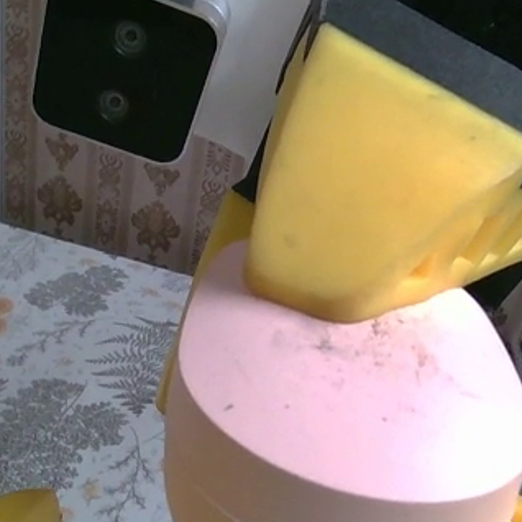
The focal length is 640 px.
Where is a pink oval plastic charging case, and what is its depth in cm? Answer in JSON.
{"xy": [347, 460], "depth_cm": 5.9}
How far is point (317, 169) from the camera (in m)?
0.08
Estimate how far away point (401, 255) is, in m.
0.07
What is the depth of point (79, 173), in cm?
84.8
